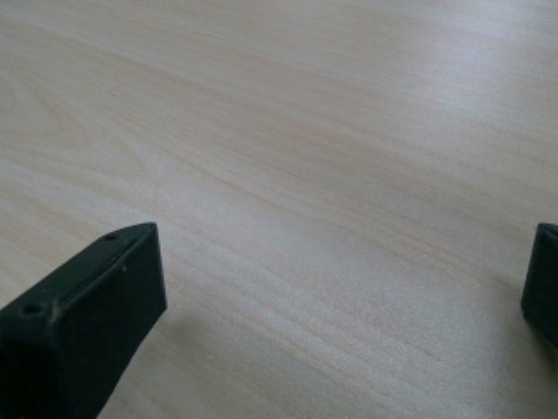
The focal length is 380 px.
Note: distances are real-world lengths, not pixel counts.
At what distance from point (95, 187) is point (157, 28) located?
0.316 ft

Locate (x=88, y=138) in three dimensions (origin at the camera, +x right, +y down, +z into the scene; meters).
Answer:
(-0.072, -0.027, 0.148)

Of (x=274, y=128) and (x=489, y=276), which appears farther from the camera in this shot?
(x=274, y=128)

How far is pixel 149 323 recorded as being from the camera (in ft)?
0.272

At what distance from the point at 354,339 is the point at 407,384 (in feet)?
0.052

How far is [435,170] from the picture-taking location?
0.120m

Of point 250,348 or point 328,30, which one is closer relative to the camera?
point 250,348

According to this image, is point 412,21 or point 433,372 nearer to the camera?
point 433,372

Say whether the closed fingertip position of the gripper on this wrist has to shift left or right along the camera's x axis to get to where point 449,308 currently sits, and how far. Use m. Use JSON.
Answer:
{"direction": "right", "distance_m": 0.027}

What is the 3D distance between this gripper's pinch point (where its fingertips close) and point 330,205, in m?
0.010

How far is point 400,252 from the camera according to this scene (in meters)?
0.106

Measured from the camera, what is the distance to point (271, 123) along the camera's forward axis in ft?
0.463

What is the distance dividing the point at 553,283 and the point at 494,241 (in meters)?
0.036

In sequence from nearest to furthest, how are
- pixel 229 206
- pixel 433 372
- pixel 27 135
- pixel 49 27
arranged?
pixel 433 372 < pixel 229 206 < pixel 27 135 < pixel 49 27

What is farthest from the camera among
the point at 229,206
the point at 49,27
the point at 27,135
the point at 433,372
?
the point at 49,27

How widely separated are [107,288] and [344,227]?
0.067 metres

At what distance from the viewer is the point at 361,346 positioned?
93mm

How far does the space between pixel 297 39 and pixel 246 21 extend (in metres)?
0.030

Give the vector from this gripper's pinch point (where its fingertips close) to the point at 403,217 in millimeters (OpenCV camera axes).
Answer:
(21, -4, 0)

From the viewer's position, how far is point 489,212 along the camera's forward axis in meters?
0.109

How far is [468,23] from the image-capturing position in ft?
0.533

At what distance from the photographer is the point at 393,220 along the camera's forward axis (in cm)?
11.2

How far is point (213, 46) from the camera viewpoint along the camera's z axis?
0.174m

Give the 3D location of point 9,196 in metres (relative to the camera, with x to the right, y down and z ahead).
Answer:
(-0.092, -0.004, 0.136)

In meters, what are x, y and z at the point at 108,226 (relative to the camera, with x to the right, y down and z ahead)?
(-0.053, 0.005, 0.124)

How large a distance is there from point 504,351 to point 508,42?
13.0cm

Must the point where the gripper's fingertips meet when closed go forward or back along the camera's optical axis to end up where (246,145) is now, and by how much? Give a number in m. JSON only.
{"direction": "forward", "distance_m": 0.025}
